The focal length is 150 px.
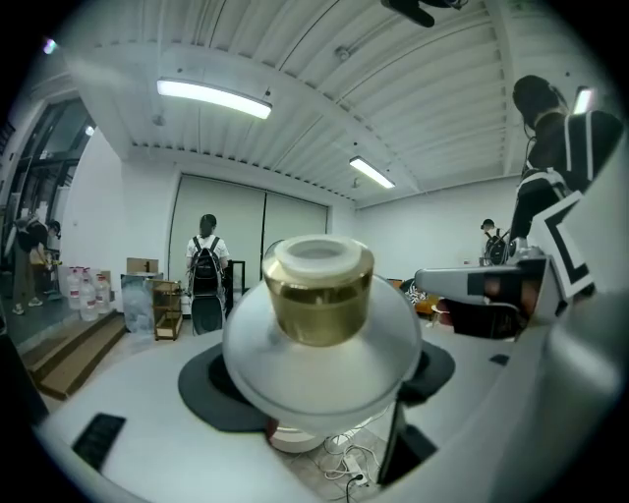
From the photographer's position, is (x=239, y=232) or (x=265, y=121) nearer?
(x=265, y=121)

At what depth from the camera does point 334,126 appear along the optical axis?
5.325ft

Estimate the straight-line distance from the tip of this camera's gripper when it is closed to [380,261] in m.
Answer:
3.980

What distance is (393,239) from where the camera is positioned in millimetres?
3519

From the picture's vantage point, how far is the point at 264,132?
1706 mm

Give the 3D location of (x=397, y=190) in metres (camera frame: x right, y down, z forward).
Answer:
(1.945, -1.533, 3.289)

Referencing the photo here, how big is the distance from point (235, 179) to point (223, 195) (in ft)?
1.269

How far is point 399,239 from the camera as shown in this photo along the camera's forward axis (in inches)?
134.17

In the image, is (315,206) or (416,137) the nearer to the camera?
(416,137)

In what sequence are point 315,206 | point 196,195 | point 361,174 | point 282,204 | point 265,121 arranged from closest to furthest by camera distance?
1. point 265,121
2. point 196,195
3. point 361,174
4. point 282,204
5. point 315,206

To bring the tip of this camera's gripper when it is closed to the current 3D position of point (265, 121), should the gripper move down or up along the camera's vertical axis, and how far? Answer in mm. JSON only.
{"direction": "up", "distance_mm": 1763}

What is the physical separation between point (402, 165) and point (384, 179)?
49.2 centimetres

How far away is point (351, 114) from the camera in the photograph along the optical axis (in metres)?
1.398

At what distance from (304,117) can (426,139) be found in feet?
5.744

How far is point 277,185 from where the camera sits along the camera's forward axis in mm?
2873

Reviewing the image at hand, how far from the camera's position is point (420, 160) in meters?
2.072

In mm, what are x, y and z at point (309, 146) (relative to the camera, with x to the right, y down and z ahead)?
(-158, -1661, 2063)

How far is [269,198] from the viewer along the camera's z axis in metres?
3.005

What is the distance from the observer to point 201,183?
216.6 cm

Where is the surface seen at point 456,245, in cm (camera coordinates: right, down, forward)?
(283.6, -13.6, 242.5)

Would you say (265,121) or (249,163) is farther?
(249,163)

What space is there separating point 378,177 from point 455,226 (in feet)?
6.554

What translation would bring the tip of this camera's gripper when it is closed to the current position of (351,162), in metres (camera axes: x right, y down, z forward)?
(0.448, -1.316, 1.784)

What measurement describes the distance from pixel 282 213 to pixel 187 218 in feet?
6.186

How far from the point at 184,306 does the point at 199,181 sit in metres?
2.182

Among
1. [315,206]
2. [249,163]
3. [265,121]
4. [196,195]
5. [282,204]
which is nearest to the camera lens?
[265,121]

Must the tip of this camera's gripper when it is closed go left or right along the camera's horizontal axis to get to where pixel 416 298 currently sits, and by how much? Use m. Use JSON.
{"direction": "right", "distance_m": 1.883}
